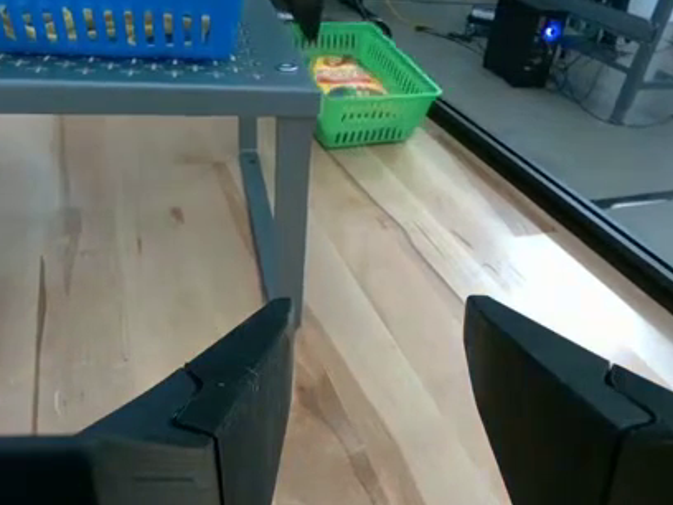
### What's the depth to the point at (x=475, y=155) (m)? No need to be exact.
0.50 m

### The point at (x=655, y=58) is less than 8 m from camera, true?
yes

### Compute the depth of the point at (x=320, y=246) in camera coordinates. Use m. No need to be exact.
0.36 m

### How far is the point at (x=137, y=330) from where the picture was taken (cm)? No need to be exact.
28 cm

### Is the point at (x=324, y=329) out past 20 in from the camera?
no

